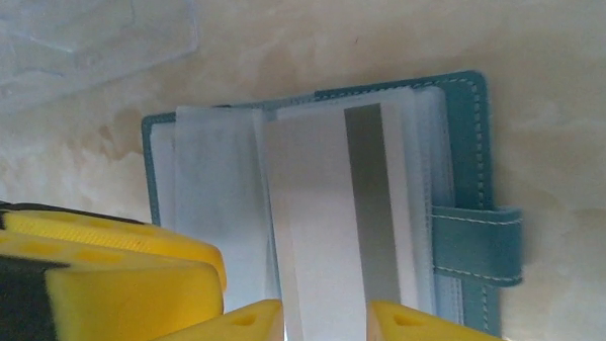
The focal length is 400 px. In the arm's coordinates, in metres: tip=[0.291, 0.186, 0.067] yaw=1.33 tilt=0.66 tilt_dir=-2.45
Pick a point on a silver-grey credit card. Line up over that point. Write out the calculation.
Silver-grey credit card: at (329, 228)
Going straight down, the gripper lands at: (391, 272)
Error right in the image ~ -0.023 m
Error up in the image ~ 0.012 m
Image right, in the arm's axes = (cos(yaw), sin(yaw)) = (cos(1.33), sin(1.33)) = (0.238, 0.971)
Image up, in the arm's axes = (-sin(yaw), cos(yaw)) = (-0.971, 0.238)
Move = error right * image right + error up * image up = -0.023 * (0.238, 0.971) + 0.012 * (-0.971, 0.238) = (-0.017, -0.019) m
New position = tip + move = (0.291, 0.186) + (-0.017, -0.019) = (0.274, 0.167) m
Distance to move = sqrt((-0.017)**2 + (-0.019)**2) = 0.025 m
Lined up before moving (within 0.02 m)? 0.025 >= 0.02, so no
